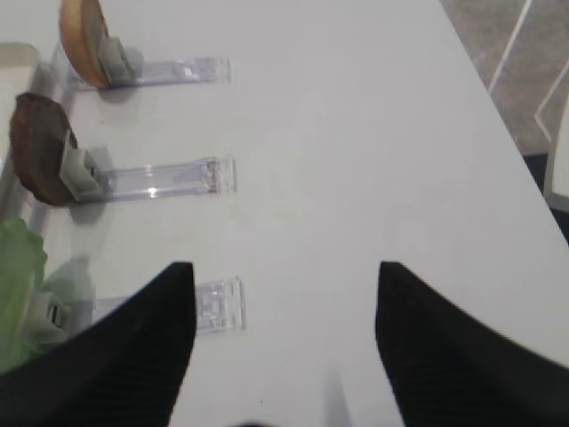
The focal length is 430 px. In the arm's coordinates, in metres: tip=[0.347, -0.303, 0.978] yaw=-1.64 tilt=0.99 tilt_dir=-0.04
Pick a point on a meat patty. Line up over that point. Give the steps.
Meat patty: pixel (38, 149)
Where the gripper would land: (294, 413)
Offset right in the picture: about -0.180 m
Offset up in the picture: about 0.158 m
Picture right, in the arm's axes = (cos(yaw), sin(yaw)) = (cos(-1.64), sin(-1.64)) = (-0.069, -0.998)
Picture up, in the arm's axes = (-sin(yaw), cos(yaw)) = (0.998, -0.069)
Move = offset right * picture right + offset up * picture up = -0.180 * (-0.069, -0.998) + 0.158 * (0.998, -0.069) = (0.170, 0.169) m
New position = tip + move = (0.347, -0.303) + (0.170, 0.169) = (0.517, -0.134) m
Length of the move = sqrt(0.170^2 + 0.169^2) = 0.240 m
Already lined up (within 0.02 m)? 0.240 >= 0.02, so no
